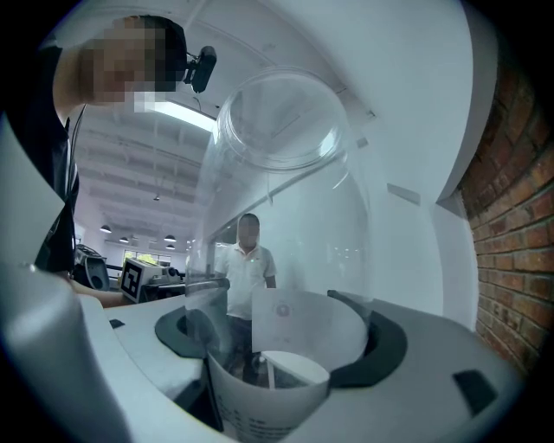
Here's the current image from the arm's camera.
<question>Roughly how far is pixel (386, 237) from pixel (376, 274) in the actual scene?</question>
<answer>25.3 cm</answer>
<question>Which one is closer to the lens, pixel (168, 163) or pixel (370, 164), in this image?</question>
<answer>pixel (370, 164)</answer>
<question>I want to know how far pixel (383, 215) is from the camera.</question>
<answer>74.8 cm</answer>
